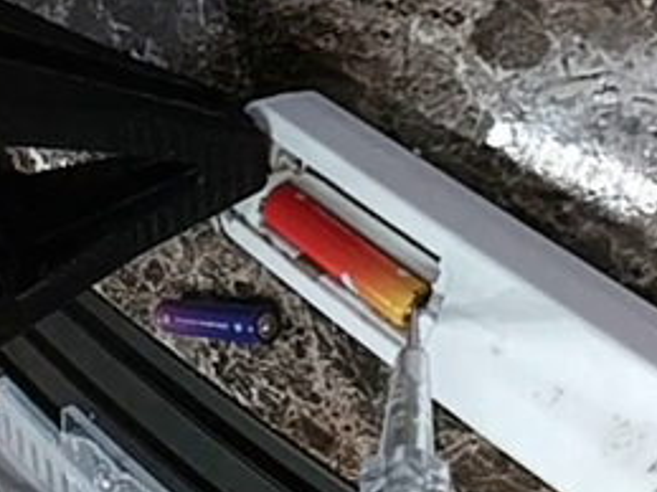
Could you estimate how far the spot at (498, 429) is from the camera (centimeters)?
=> ~16.0 cm
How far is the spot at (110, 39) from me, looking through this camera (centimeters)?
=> ~24.2 cm
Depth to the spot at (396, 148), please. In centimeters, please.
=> ~17.5 cm
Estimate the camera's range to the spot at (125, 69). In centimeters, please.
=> ~17.6 cm
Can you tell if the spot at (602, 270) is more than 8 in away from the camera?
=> no
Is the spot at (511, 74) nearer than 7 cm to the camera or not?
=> no
